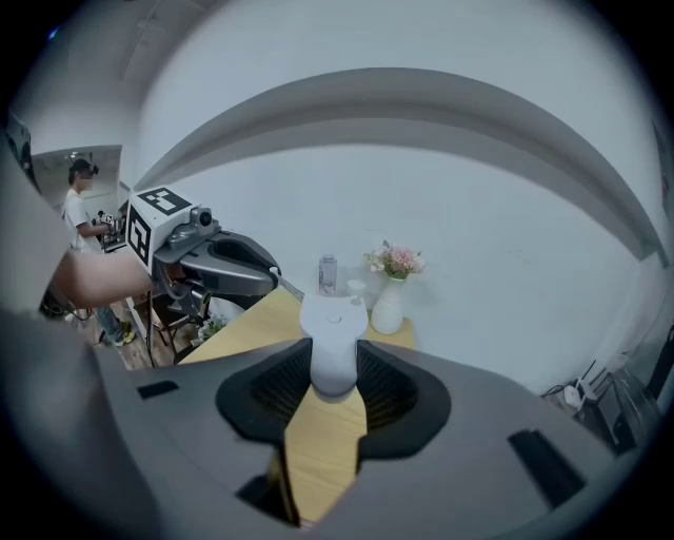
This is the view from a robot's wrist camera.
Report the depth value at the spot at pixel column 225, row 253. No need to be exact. ~183 mm
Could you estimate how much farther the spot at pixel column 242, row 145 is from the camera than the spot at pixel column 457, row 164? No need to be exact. ~197 mm
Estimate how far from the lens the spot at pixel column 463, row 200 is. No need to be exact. ~397 mm
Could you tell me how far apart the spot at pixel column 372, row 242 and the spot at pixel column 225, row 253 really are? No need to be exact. ~444 mm
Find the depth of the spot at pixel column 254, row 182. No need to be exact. ~607 mm
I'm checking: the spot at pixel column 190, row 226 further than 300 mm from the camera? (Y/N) N
